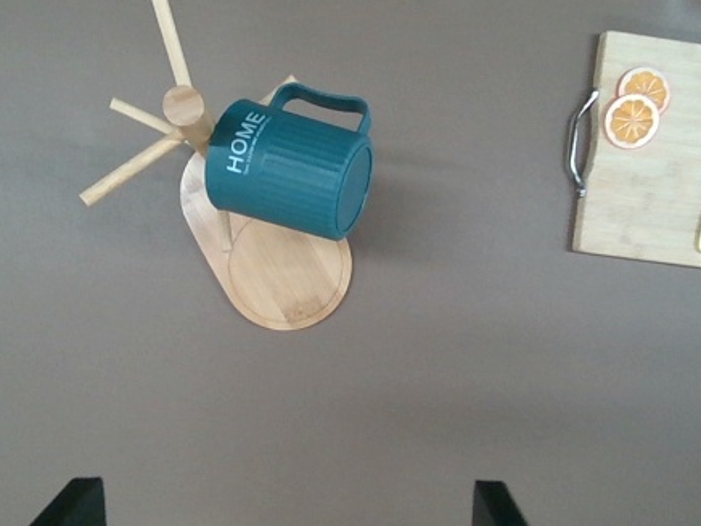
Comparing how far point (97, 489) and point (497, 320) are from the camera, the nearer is point (97, 489).
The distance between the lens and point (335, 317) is 67.1 centimeters.
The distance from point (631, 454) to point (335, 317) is 37.3 centimeters.
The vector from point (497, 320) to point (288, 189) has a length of 36.3 centimeters.
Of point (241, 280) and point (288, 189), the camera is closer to point (288, 189).
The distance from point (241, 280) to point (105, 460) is 24.2 centimeters.
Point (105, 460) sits 64.7 centimeters from the camera.
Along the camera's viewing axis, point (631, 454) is 71.0 centimeters out.
